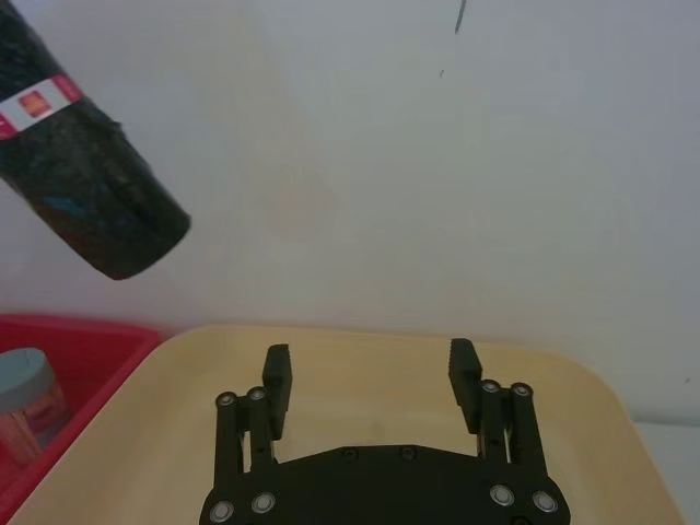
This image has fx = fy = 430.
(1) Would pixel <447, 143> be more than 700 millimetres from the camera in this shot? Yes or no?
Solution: no
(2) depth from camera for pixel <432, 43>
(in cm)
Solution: 26.7 centimetres
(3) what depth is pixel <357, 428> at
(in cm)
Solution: 34.9 centimetres
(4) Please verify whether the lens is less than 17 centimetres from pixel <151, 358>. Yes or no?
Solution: no
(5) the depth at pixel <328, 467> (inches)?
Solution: 4.3 inches
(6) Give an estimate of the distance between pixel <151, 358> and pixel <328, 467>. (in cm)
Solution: 27.4 centimetres
